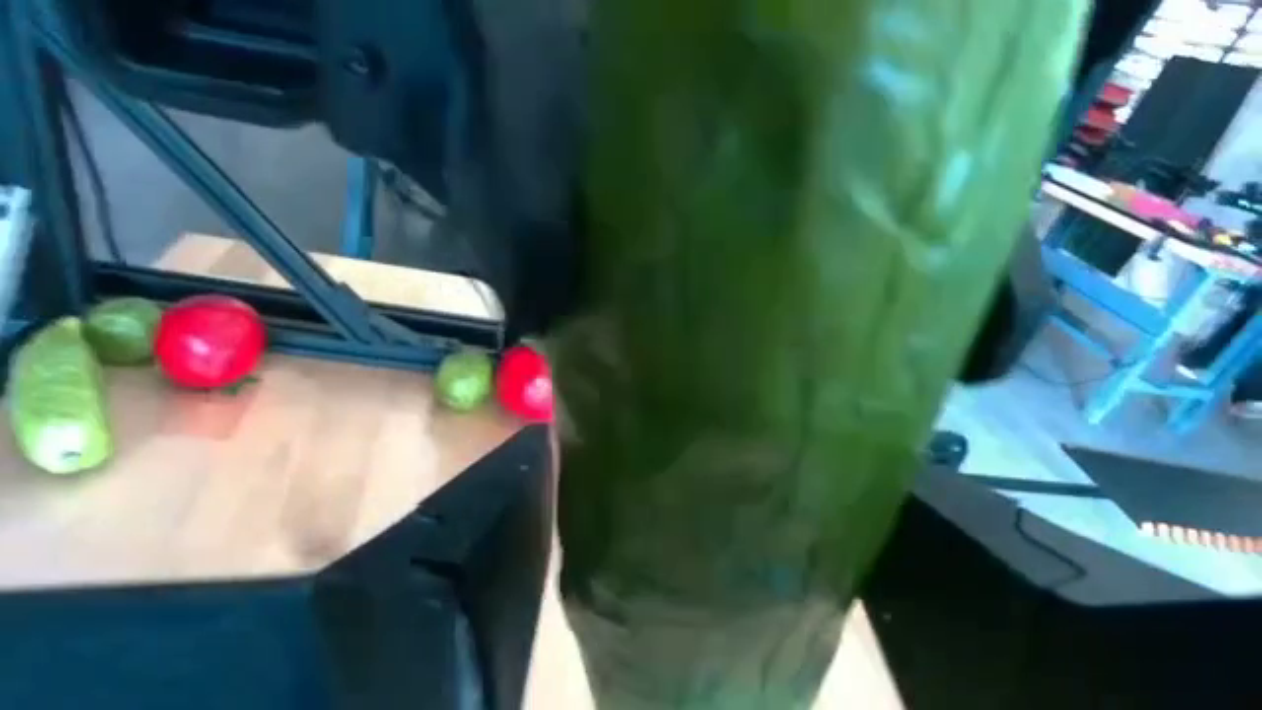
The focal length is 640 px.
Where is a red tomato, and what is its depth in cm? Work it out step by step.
Location: (211, 338)
Opposite edges: (210, 296), (210, 387)
Size in the image = 387 − 296 = 91 px
Actual size ≈ 6.7 cm
Distance from the camera = focal length × actual size ÷ size in the image = 640 × 6.7 ÷ 91 = 47.1 cm
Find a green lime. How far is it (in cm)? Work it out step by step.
Location: (466, 371)
Opposite edges: (464, 350), (464, 409)
Size in the image = 409 − 350 = 59 px
Actual size ≈ 4.9 cm
Distance from the camera = focal length × actual size ÷ size in the image = 640 × 4.9 ÷ 59 = 53.2 cm
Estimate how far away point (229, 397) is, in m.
0.469
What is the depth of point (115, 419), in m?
0.423
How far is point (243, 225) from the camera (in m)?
0.472
